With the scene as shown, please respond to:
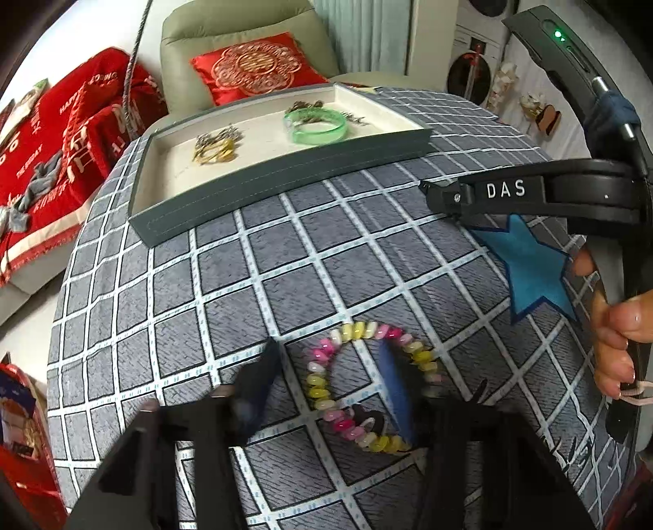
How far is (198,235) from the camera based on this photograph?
0.17 metres

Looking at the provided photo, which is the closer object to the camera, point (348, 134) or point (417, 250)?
point (417, 250)

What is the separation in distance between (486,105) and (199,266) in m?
2.28

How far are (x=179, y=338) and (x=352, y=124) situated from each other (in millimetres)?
298

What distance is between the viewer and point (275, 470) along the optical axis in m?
0.09

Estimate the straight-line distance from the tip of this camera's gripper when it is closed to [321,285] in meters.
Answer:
0.04

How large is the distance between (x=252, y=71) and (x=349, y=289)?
87.5 cm

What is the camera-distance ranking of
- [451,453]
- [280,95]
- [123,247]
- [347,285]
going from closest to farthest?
[451,453]
[347,285]
[123,247]
[280,95]

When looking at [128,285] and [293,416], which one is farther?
[128,285]

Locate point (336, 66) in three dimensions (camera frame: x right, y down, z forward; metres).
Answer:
(0.032, -0.997, 0.869)

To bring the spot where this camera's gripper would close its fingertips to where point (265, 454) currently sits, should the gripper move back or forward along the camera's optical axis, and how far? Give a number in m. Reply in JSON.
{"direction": "back", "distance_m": 0.034}

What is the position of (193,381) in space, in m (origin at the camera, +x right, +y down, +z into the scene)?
(-0.075, 0.056, 0.115)

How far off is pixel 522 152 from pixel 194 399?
52.1 cm

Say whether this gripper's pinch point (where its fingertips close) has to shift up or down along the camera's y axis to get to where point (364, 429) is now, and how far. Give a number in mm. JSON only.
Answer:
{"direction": "down", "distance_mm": 35}

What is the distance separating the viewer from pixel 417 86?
0.65 m

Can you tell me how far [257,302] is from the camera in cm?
14.2

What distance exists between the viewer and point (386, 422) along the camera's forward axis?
10.6 centimetres

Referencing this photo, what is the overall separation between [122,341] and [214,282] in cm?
8.3

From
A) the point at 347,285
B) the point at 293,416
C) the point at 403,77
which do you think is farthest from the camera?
the point at 403,77

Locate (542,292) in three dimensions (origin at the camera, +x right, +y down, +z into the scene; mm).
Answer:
(168, 10, 146)

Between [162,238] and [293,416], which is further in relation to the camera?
[162,238]

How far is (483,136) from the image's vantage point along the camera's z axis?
30.4cm

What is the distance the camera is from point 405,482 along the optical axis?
0.289 feet

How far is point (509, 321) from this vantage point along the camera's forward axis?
0.13 m

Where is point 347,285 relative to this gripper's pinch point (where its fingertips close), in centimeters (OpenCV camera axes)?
(1.1, -3.1, 1.8)

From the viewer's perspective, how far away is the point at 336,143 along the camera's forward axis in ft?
0.59

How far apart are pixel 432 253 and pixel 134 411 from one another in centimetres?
22.0
